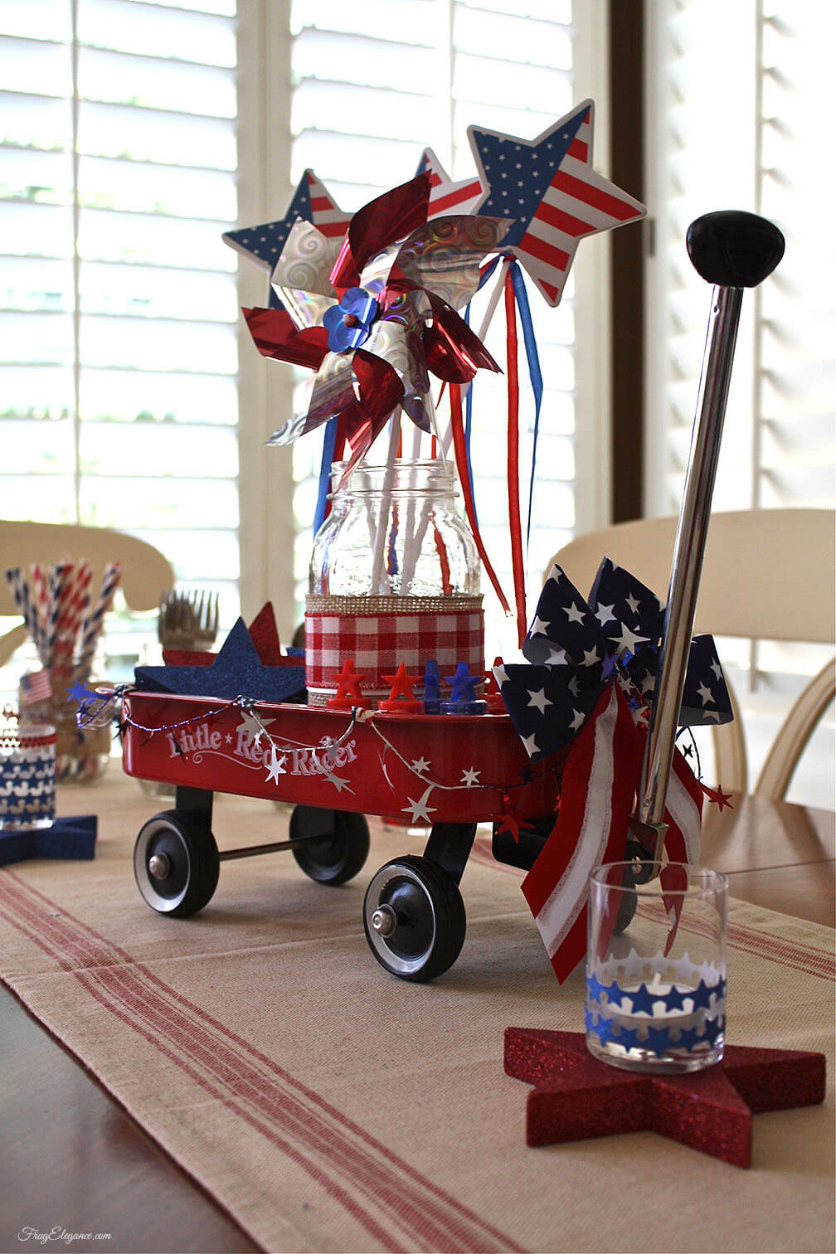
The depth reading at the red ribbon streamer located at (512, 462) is 1.210 m.
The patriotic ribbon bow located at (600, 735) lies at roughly 0.936 m from the camera.
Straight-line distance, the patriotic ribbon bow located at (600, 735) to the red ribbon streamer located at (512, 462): 0.320 m.
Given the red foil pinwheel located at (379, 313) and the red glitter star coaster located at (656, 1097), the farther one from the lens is the red foil pinwheel.
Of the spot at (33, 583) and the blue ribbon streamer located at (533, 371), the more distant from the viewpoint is the spot at (33, 583).
